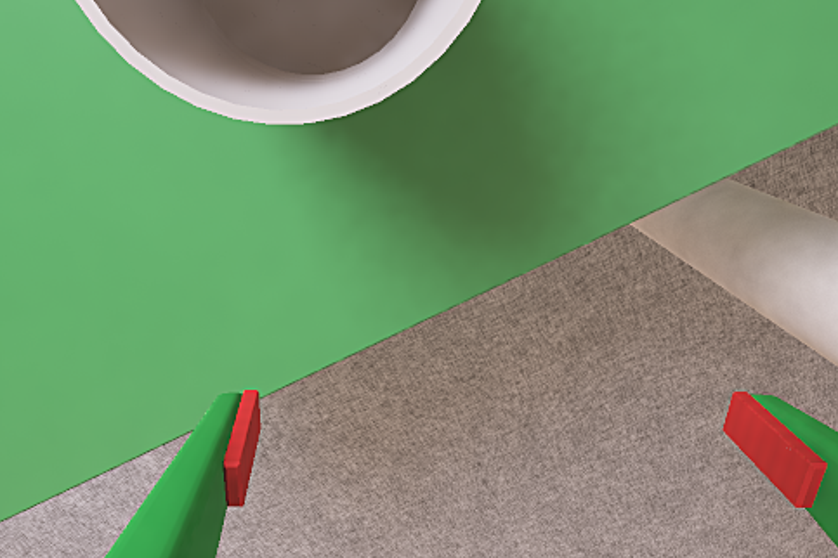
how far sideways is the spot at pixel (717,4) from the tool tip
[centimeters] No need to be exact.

Approximately 11 centimeters to the right.

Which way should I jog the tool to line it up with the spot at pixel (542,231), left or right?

Right, I think.

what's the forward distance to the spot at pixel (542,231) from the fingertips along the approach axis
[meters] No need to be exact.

Something like 0.16 meters.

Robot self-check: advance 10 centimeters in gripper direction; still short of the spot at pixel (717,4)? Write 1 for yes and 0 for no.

1

